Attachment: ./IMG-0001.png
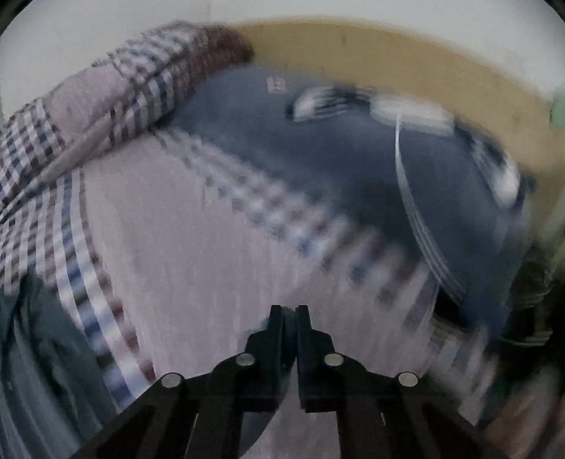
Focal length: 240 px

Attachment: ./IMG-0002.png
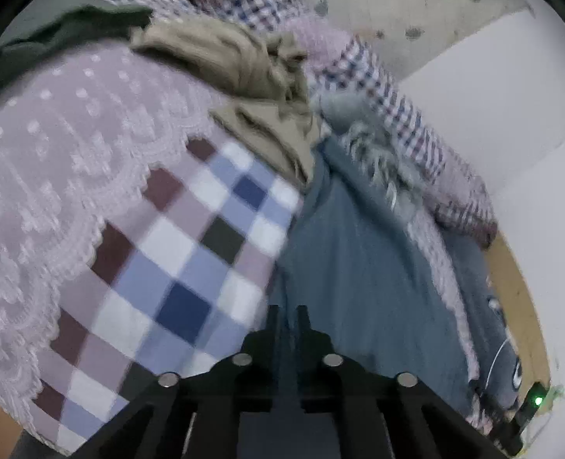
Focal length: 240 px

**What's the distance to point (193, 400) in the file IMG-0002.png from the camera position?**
5.7 centimetres

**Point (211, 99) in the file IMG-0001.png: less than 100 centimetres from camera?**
Yes

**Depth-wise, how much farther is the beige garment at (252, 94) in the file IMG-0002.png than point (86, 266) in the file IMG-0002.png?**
14.8 centimetres

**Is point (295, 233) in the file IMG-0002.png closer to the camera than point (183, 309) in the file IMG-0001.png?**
Yes

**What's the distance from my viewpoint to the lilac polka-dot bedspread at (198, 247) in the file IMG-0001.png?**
33.1 centimetres

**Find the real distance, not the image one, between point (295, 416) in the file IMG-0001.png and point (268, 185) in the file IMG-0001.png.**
37.9 centimetres

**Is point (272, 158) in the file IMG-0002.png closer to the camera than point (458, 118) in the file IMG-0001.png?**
Yes

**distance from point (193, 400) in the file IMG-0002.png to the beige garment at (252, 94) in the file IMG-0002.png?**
26.1 centimetres

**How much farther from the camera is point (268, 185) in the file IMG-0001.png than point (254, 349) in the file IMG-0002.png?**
36.4 centimetres

